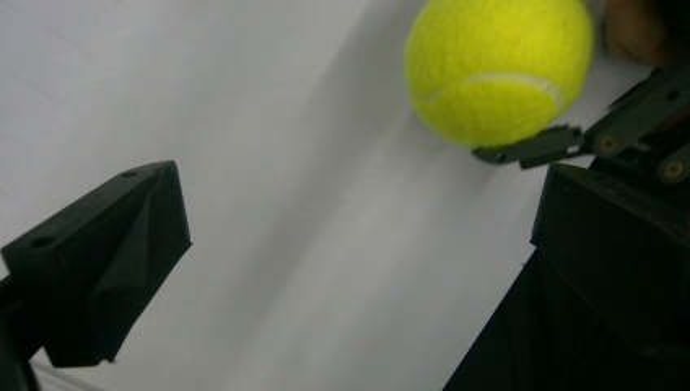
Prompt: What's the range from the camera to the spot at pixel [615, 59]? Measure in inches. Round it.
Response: approx. 8 in

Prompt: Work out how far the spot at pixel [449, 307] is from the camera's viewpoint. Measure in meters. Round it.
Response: approx. 0.22 m

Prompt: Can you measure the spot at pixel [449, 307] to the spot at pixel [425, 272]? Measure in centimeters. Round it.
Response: approx. 3 cm

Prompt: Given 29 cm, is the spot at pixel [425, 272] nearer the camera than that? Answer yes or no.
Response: yes

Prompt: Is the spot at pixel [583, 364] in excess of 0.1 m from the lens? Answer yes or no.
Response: yes

